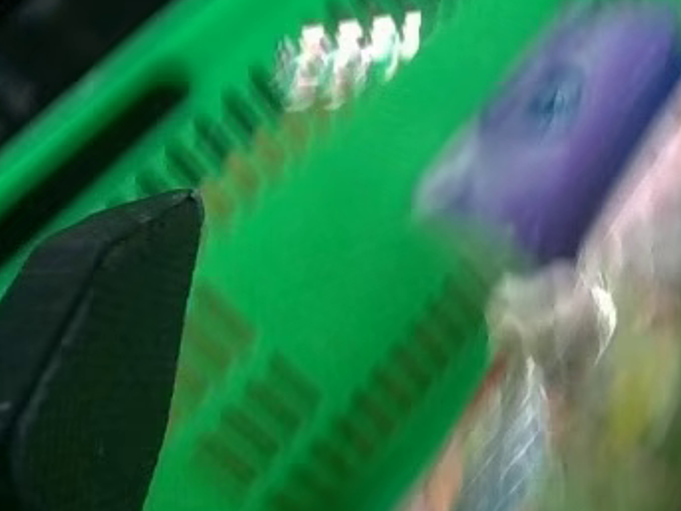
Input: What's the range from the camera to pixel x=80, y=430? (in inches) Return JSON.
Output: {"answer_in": 2.8}
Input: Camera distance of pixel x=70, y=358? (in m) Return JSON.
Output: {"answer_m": 0.070}
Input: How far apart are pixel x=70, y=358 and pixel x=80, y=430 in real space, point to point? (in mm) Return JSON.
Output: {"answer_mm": 6}
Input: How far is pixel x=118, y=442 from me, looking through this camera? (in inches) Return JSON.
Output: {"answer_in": 3.1}
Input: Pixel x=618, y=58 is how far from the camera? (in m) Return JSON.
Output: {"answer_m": 0.255}
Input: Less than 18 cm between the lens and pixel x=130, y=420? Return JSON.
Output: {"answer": true}
